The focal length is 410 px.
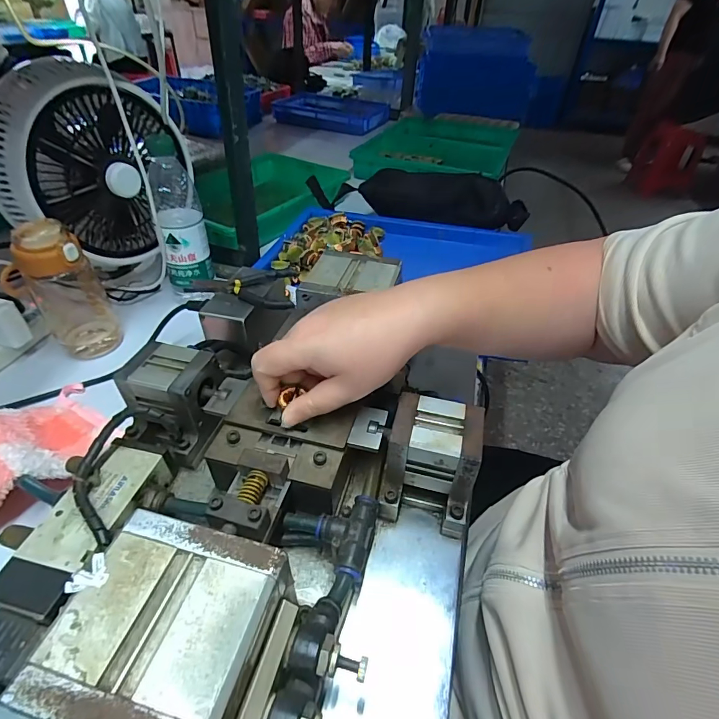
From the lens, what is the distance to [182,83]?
1384 millimetres

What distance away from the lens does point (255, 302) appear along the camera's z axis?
43.7 centimetres

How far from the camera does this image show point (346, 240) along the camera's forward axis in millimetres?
672

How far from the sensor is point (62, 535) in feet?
0.933

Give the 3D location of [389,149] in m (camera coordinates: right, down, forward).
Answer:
(0.082, -0.574, 1.128)

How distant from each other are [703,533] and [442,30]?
189.8cm

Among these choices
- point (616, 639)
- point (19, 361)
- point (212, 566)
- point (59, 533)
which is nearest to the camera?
point (616, 639)

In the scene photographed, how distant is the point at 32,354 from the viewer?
52.7 cm

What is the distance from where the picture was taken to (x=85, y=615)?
0.644 ft

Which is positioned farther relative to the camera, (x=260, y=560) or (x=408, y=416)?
(x=408, y=416)

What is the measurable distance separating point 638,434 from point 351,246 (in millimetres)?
529

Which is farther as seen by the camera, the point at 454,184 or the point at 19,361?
the point at 454,184

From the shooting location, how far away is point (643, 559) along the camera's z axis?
7.11 inches

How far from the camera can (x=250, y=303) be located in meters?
0.440

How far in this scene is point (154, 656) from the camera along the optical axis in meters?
0.186

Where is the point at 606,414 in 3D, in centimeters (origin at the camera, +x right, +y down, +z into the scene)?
(14.8, 3.3, 24.7)

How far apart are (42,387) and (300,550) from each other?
43.1 cm

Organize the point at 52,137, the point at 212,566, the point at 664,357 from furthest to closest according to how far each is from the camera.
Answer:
1. the point at 52,137
2. the point at 664,357
3. the point at 212,566

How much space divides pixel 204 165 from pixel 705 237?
842 millimetres

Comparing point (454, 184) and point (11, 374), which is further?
point (454, 184)

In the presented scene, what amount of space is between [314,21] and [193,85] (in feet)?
4.363

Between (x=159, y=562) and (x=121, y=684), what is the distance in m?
0.051

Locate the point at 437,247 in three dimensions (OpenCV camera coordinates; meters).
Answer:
(0.147, -0.211, 0.779)
